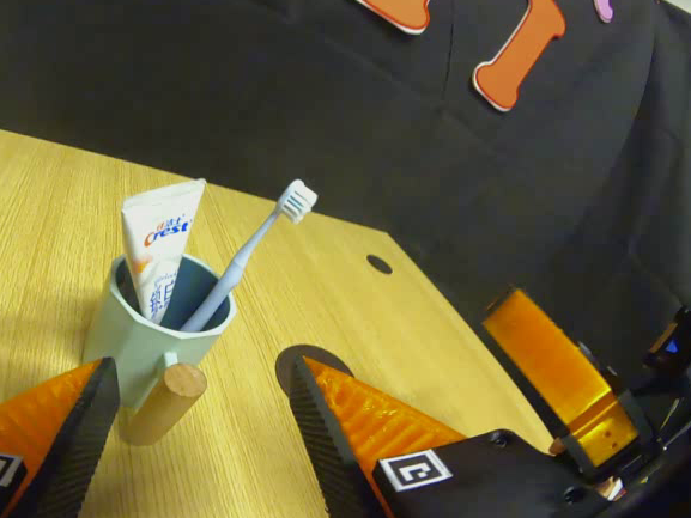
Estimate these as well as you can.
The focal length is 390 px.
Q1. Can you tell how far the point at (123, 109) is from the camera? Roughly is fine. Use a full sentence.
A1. The point at (123, 109) is at a depth of 42 centimetres.

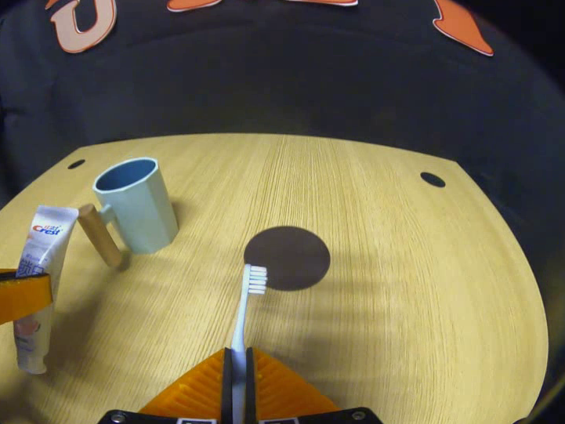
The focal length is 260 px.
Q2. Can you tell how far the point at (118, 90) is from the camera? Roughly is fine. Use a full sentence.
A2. The point at (118, 90) is at a depth of 47 centimetres.

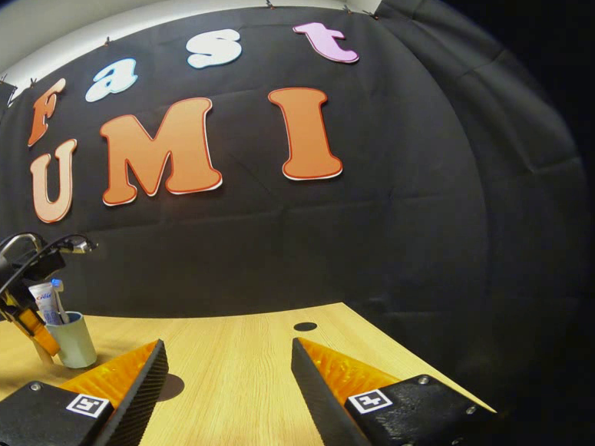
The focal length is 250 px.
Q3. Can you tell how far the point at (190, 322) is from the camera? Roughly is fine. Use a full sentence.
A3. The point at (190, 322) is at a depth of 58 centimetres.

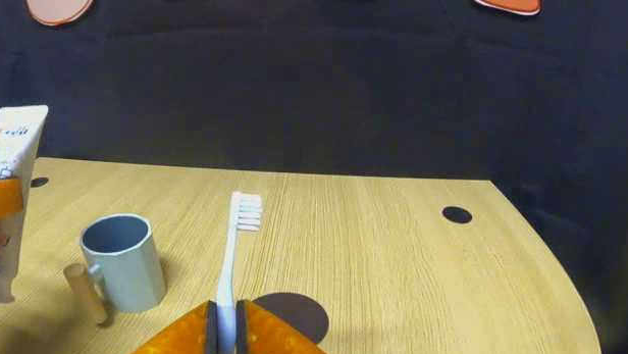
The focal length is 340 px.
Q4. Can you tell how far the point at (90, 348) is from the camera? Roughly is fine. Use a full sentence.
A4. The point at (90, 348) is at a depth of 21 centimetres.

